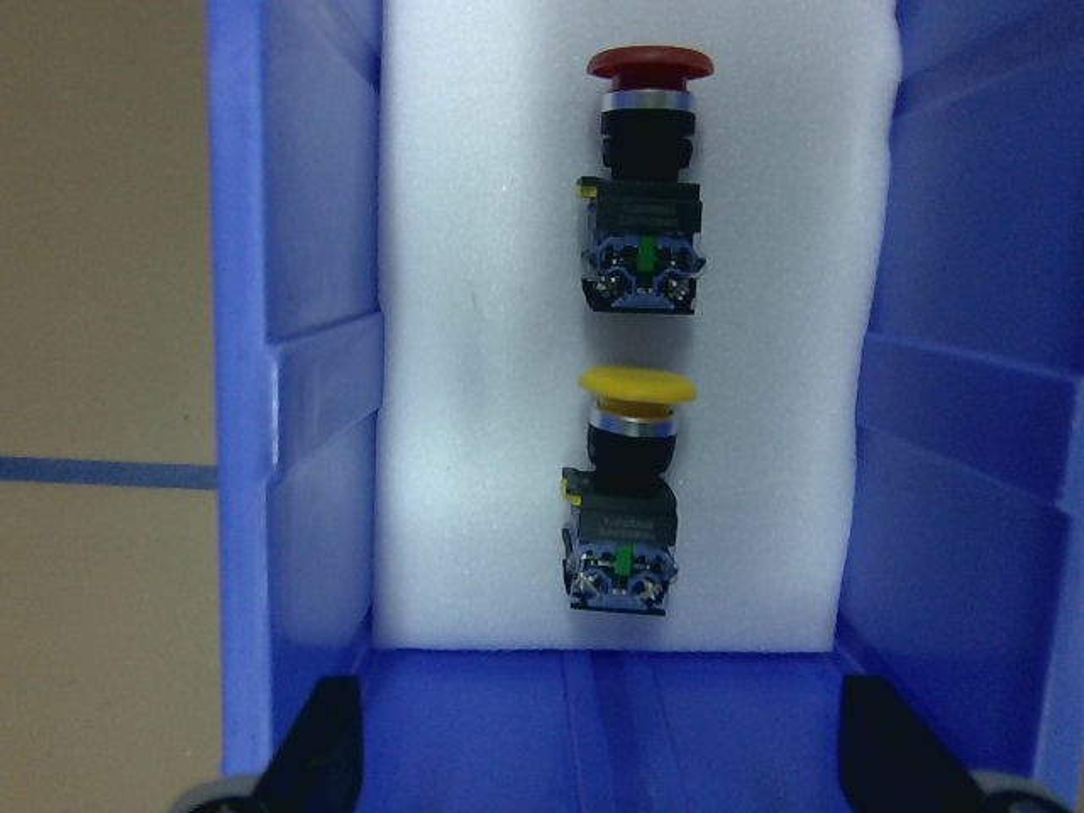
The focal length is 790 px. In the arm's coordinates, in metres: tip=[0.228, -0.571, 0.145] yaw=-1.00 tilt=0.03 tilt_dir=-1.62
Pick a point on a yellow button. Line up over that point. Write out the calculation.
Yellow button: pixel (630, 492)
Where the gripper would land: (578, 549)
Error right in the image ≈ 0.016 m
Error up in the image ≈ 0.018 m
Image right, in the arm's axes = (cos(yaw), sin(yaw)) = (cos(-1.00), sin(-1.00)) = (0.540, -0.841)
Image up, in the arm's axes = (-sin(yaw), cos(yaw)) = (0.841, 0.540)
Move = error right * image right + error up * image up = 0.016 * (0.540, -0.841) + 0.018 * (0.841, 0.540) = (0.024, -0.004) m
Target = tip + move = (0.228, -0.571) + (0.024, -0.004) = (0.252, -0.575) m
Length of the move = sqrt(0.024^2 + (-0.004)^2) = 0.024 m
Lined up already (within 0.02 m)? 0.024 >= 0.02, so no
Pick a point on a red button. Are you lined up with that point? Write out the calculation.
Red button: pixel (644, 187)
Where the gripper would land: (578, 549)
Error right in the image ≈ 0.020 m
Error up in the image ≈ 0.113 m
Image right, in the arm's axes = (cos(yaw), sin(yaw)) = (cos(-1.00), sin(-1.00)) = (0.540, -0.841)
Image up, in the arm's axes = (-sin(yaw), cos(yaw)) = (0.841, 0.540)
Move = error right * image right + error up * image up = 0.020 * (0.540, -0.841) + 0.113 * (0.841, 0.540) = (0.106, 0.044) m
Target = tip + move = (0.228, -0.571) + (0.106, 0.044) = (0.334, -0.527) m
Length of the move = sqrt(0.106^2 + 0.044^2) = 0.115 m
Lined up (within 0.02 m)? 0.115 >= 0.02, so no
